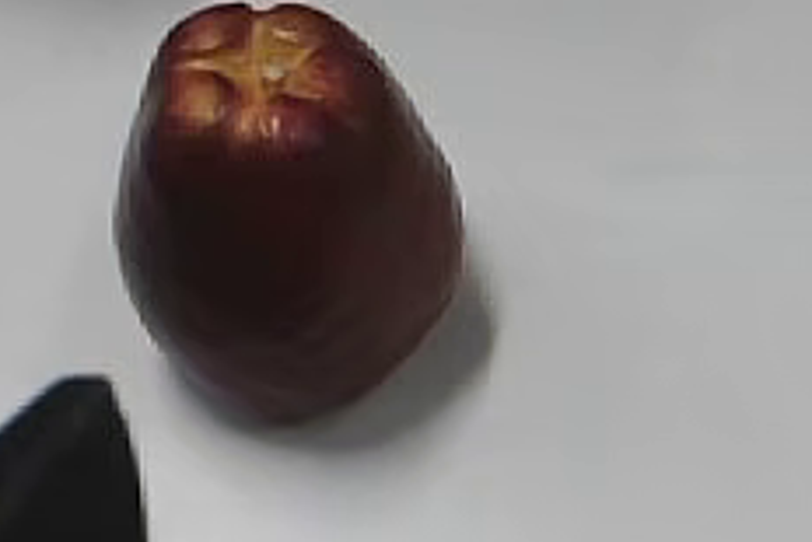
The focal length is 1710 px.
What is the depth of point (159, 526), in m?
0.357
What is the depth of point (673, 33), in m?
0.444
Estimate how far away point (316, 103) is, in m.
0.327
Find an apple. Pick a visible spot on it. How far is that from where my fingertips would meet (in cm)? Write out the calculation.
Where the fingertips would meet: pixel (596, 512), depth ~ 12.1 cm
Apple: pixel (285, 215), depth ~ 32.6 cm
Forward = object depth - fingertip depth = 32.6 - 12.1 = 20.5 cm
Right of the fingertips ~ -6.1 cm
Down from the fingertips ~ -1.4 cm
Total distance = sqrt(forward**2 + right**2 + down**2) = sqrt(20.5**2 + (-6.1)**2 + (-1.4)**2) = 21.4 cm
